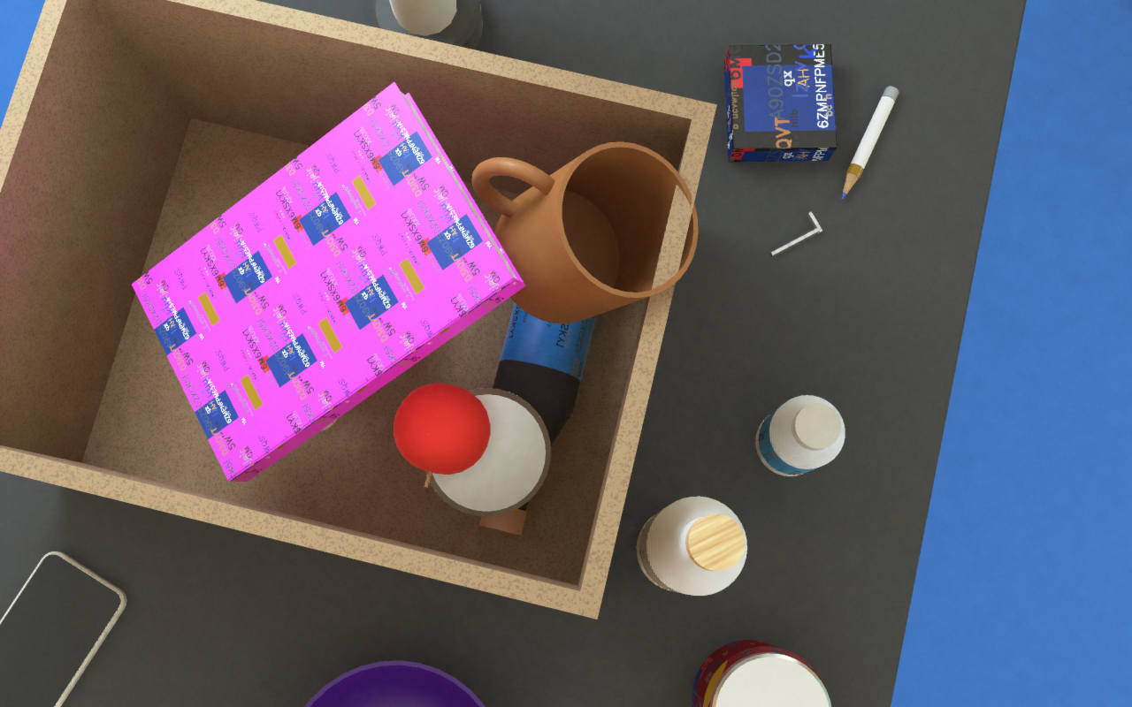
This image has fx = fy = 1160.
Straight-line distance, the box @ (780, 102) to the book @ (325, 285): 38.9 centimetres.
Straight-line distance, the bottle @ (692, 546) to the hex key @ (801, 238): 34.5 centimetres.
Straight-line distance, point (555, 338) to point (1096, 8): 142.4 centimetres.
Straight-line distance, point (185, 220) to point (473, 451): 33.3 centimetres.
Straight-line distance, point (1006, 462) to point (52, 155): 140.4 centimetres.
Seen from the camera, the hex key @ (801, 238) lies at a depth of 88.4 centimetres.
